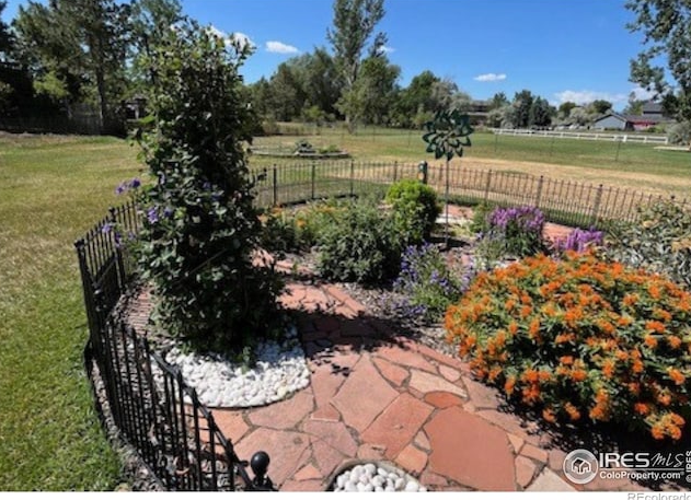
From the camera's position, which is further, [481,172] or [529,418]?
[481,172]

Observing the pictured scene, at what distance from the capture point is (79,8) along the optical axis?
80.7 feet

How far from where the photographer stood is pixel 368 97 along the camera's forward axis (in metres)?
35.3

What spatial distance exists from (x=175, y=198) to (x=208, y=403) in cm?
144

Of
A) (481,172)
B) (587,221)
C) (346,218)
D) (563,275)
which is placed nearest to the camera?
(563,275)

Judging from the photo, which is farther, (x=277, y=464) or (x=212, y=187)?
(x=212, y=187)

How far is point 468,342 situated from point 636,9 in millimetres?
28474

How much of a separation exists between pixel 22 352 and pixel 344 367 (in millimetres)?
2612

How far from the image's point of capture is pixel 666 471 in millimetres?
2340

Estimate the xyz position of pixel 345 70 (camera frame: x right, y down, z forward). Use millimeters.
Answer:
(6, -17060, 39554)

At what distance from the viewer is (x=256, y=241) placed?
337 cm

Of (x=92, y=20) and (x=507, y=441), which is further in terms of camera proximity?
(x=92, y=20)

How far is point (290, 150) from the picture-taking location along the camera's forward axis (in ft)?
63.0

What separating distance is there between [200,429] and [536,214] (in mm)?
5127

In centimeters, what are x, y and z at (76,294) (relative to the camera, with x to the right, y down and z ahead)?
(-290, 48, 451)

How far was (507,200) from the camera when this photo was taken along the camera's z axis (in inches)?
400

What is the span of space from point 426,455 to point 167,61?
3.02 m

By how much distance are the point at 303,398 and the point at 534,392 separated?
4.83ft

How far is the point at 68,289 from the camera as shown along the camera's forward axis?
15.2 feet

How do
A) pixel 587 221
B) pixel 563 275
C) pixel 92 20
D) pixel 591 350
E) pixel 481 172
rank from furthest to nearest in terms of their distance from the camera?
pixel 92 20
pixel 481 172
pixel 587 221
pixel 563 275
pixel 591 350

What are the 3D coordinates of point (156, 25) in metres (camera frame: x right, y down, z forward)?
(-1.37, -1.62, 3.01)

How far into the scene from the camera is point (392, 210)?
21.0 ft

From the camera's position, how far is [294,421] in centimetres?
265
